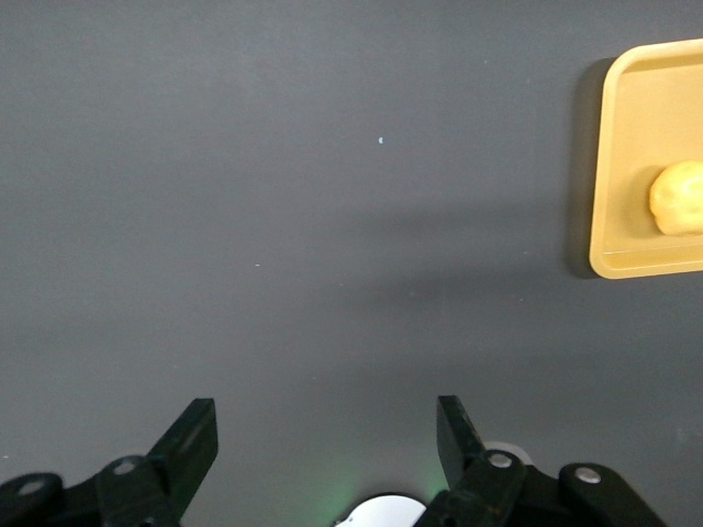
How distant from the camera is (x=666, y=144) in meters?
0.50

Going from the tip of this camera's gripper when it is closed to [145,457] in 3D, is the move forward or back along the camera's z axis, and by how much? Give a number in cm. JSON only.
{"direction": "back", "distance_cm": 5.0}

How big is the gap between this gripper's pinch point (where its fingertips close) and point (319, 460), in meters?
0.56

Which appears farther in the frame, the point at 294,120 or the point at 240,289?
the point at 240,289

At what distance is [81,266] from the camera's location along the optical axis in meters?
0.55

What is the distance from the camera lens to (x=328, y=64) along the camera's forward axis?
0.47m

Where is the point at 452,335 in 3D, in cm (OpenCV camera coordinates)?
(13.4, 9.3, 58.9)

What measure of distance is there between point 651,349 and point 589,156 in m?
0.30

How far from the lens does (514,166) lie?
1.669 ft

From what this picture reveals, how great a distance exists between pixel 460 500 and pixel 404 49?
475 mm

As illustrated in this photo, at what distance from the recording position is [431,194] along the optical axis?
520 millimetres

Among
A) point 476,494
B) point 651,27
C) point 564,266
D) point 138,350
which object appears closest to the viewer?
point 476,494

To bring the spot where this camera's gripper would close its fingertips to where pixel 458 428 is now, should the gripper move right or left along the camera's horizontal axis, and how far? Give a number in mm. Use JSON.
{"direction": "right", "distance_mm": 41}

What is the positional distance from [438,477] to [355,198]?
46.9 centimetres

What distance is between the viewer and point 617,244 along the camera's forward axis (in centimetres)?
54.2

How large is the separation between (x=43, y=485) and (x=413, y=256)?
1.565 ft

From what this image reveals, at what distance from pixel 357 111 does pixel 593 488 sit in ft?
1.50

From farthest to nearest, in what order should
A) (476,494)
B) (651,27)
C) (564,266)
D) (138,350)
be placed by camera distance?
(138,350), (564,266), (651,27), (476,494)

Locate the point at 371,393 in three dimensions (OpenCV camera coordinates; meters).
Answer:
(0.025, 0.183, 0.622)

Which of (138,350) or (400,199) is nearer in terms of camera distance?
(400,199)

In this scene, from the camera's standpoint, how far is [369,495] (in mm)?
692

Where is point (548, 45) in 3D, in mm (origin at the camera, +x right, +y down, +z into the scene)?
(213, -244, 463)

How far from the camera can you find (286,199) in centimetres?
52.1

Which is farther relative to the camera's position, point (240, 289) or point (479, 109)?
point (240, 289)

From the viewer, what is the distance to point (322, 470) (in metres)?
0.67

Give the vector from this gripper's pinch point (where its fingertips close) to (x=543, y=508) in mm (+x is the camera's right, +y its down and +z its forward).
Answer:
(54, -6, -65)

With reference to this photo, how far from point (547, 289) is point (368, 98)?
338 mm
